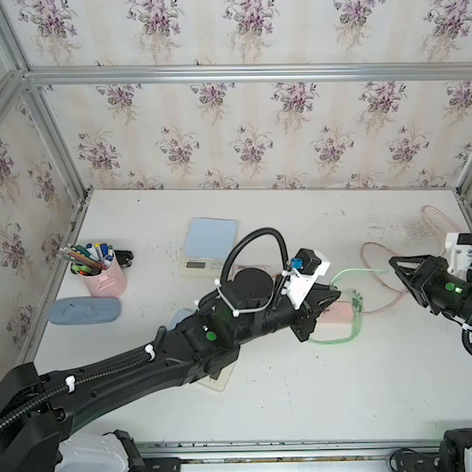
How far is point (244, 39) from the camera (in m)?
0.936
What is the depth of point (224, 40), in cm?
93.8
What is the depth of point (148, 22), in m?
0.897
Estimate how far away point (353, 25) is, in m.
0.914
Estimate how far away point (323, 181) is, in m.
1.243
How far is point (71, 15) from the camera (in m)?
0.874
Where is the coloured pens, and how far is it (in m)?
(89, 258), 0.940 m
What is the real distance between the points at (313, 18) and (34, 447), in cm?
91.7
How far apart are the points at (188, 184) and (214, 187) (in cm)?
7.7
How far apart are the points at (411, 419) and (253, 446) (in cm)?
32.5
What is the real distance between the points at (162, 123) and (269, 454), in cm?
83.2
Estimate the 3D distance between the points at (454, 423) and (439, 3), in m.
0.883
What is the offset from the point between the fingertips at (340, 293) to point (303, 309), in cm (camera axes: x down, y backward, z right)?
1.1, 8.1, -7.1
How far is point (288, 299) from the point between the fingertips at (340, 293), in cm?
11.2
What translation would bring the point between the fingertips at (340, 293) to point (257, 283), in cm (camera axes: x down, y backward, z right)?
-3.6, 13.7, -14.1
